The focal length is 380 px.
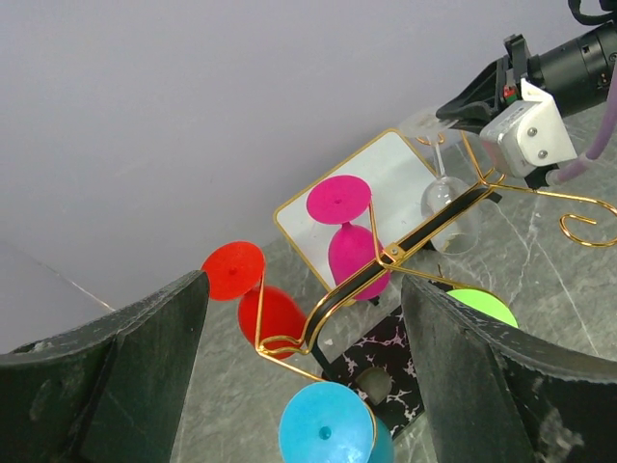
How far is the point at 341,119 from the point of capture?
691 mm

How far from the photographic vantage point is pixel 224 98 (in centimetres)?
58.2

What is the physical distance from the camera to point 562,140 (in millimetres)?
258

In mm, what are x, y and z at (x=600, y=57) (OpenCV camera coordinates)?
(215, -130, 275)

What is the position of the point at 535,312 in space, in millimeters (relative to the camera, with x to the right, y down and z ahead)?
(350, 120, 575)

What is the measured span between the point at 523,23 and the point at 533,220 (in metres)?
0.373

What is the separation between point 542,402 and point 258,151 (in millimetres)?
644

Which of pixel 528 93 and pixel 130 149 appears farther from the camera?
pixel 130 149

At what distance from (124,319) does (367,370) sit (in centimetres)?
53.6

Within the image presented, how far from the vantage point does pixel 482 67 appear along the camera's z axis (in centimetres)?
73.9

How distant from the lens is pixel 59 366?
6.4 cm

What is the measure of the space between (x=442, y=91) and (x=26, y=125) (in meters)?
0.698

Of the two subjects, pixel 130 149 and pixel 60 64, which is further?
pixel 130 149

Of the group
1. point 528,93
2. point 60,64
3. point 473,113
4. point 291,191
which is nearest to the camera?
point 528,93

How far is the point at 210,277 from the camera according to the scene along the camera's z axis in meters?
0.408

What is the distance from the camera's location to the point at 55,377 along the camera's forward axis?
6.2 cm

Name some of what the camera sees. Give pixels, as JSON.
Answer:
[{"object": "wine glass rack", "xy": [386, 257]}]

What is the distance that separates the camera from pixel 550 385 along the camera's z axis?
0.058 m
